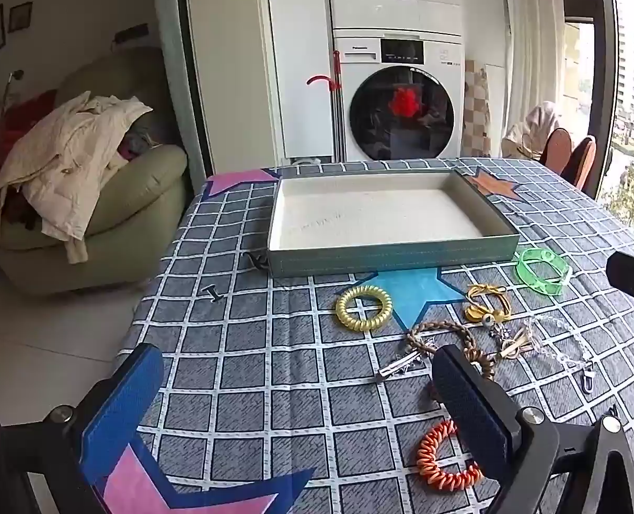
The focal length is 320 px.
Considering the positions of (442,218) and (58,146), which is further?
(58,146)

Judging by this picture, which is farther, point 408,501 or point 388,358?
point 388,358

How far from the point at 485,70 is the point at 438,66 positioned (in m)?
0.296

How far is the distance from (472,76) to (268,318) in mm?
1545

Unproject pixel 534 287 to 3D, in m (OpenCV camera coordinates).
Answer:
(0.243, 0.034, 0.298)

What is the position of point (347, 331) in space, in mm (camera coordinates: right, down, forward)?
(27, 65, 276)

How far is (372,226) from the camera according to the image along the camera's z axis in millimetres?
412

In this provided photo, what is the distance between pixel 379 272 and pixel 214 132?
3.327 feet

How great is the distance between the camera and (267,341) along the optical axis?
271 millimetres

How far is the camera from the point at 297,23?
1.109 metres

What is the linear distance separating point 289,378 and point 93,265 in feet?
3.454

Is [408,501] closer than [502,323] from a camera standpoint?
Yes

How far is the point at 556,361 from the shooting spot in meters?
0.217

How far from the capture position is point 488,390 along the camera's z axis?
77 millimetres

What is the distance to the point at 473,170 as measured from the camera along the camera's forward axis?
57.7 centimetres

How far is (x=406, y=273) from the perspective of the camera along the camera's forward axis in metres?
0.336

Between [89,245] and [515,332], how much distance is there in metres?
1.172

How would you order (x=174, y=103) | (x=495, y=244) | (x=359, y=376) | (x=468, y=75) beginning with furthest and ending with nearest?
1. (x=468, y=75)
2. (x=174, y=103)
3. (x=495, y=244)
4. (x=359, y=376)

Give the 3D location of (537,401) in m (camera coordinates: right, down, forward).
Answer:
(0.176, 0.114, 0.193)

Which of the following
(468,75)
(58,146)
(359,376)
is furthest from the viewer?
(468,75)

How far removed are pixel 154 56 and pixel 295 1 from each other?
70.8cm

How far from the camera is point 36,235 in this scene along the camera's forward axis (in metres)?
0.806

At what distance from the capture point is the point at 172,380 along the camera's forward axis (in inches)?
9.39
